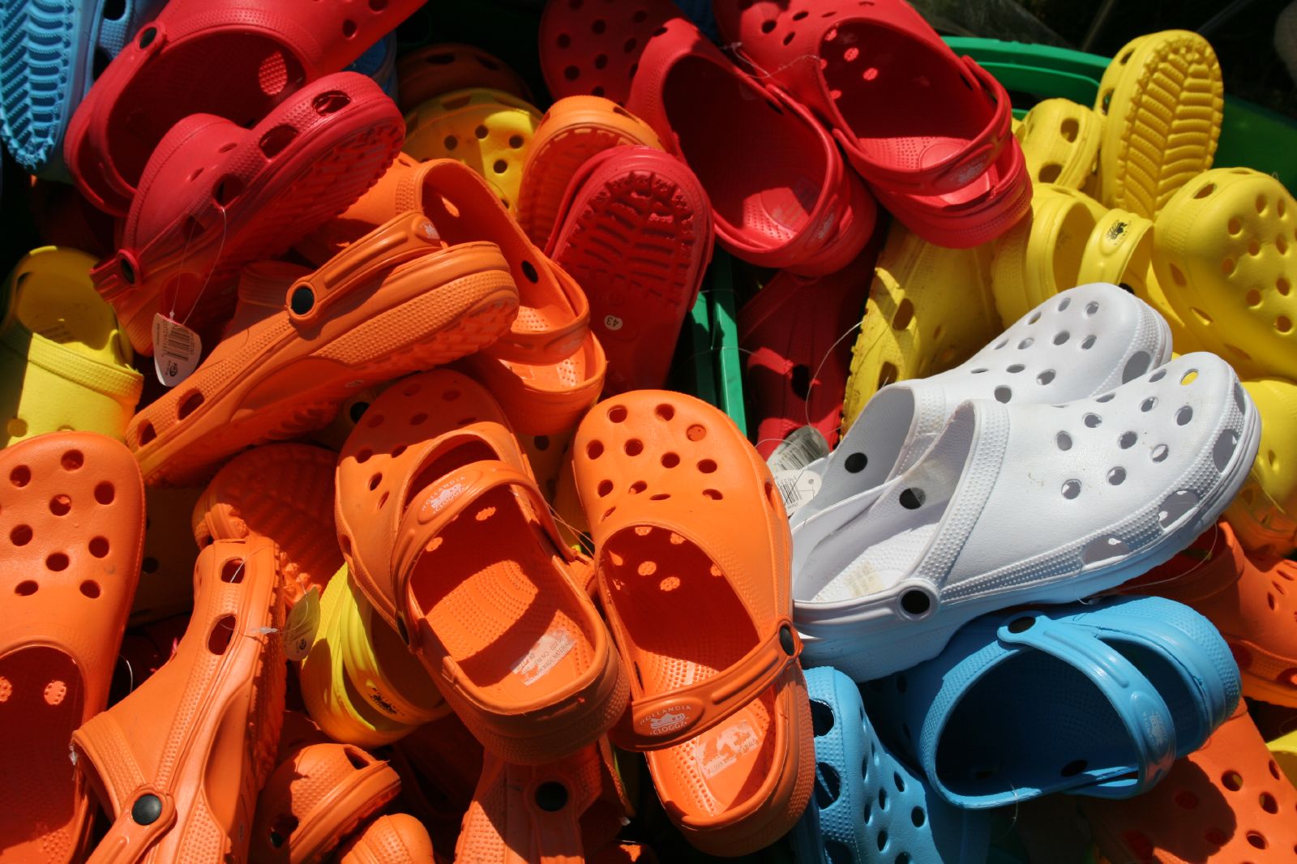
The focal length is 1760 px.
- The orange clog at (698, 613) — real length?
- It comes to about 24.8 cm.
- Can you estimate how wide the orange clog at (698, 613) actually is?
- Somewhere near 9.4 cm.
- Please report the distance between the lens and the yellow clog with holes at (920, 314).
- Estimated at 109.3 cm.
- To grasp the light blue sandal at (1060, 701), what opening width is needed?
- Around 9.9 cm, I'd say.
